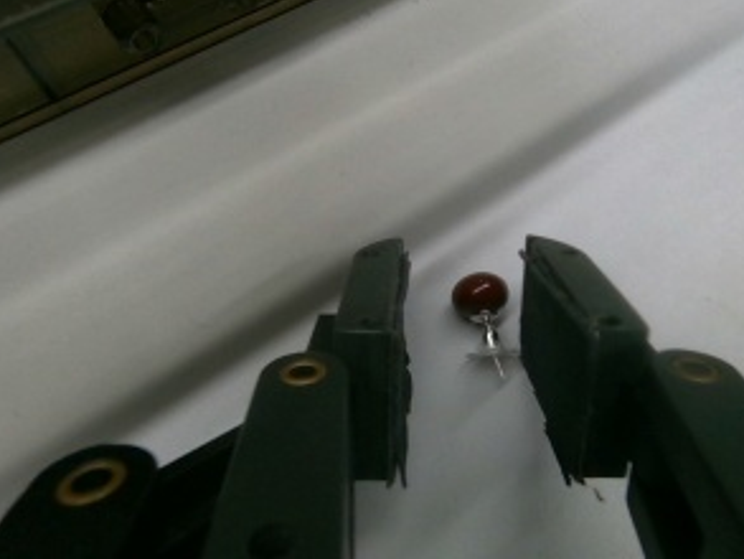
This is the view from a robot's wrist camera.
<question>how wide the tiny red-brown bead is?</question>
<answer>0.011 metres</answer>
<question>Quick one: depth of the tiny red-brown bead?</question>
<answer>0.111 metres</answer>
